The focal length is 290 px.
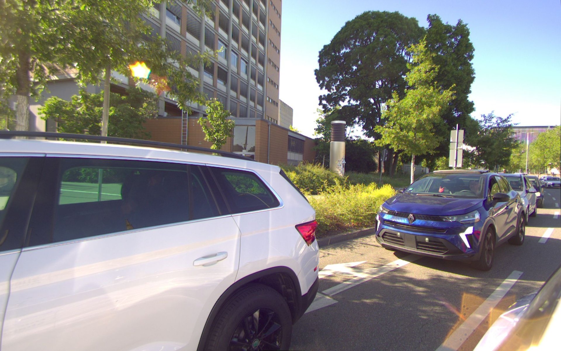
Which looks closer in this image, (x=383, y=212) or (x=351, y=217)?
(x=383, y=212)

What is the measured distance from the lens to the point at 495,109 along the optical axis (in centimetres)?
1935

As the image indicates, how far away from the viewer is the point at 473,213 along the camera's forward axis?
4.50 meters

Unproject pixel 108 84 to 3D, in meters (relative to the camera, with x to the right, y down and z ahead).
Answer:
(-2.56, -1.29, 4.43)

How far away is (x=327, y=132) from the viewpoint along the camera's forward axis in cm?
2275

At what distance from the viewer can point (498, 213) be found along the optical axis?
4.90 meters

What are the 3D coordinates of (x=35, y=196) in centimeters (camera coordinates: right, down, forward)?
(-105, 10, 126)

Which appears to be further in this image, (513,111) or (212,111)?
(513,111)

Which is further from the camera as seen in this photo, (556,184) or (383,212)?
(556,184)

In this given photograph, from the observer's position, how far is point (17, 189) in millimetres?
1301

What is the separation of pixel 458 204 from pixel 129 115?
22.1 metres

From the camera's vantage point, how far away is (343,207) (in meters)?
8.07

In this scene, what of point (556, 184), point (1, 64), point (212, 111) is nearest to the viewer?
point (1, 64)

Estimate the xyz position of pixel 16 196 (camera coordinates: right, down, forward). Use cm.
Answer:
(-116, 11, 130)

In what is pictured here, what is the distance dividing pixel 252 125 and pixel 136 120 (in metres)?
8.57

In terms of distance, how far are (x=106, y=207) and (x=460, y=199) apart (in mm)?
5096

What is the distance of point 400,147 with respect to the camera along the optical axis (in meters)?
11.7

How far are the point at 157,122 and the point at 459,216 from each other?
2478cm

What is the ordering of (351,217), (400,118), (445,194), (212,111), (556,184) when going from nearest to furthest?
(445,194)
(351,217)
(400,118)
(212,111)
(556,184)

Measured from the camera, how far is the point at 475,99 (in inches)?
1109

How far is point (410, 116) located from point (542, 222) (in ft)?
17.3

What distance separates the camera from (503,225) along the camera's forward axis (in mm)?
5109

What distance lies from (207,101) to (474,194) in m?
4.83
